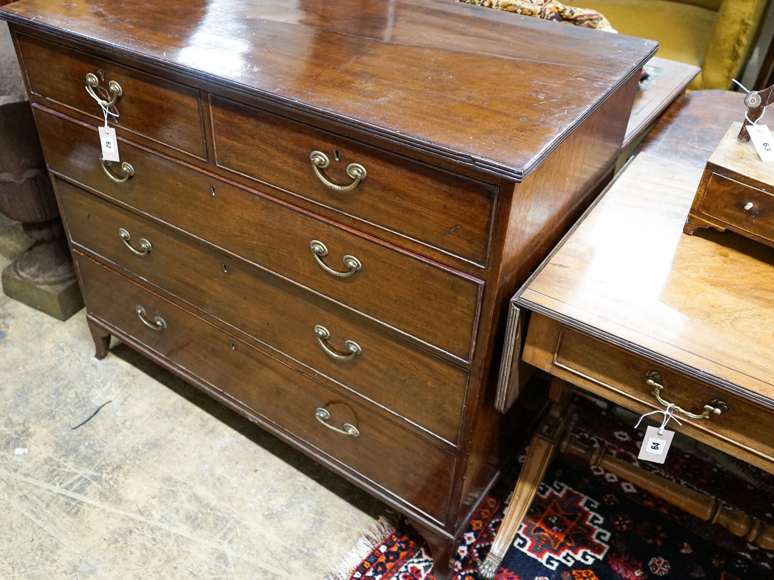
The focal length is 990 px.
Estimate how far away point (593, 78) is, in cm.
140.0
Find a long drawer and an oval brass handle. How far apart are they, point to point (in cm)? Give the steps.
Long drawer: pixel (279, 237), depth ≈ 150.9 cm
Oval brass handle: pixel (678, 410), depth ≈ 131.8 cm
Difference across the image ≈ 59.1 cm
Depth difference = 150.9 - 131.8 = 19.1 cm
Distance = sqrt(difference across the image^2 + depth difference^2) = sqrt(59.1^2 + 19.1^2) = 62.1 cm
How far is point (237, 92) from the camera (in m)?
1.417
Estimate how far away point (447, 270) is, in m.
1.350
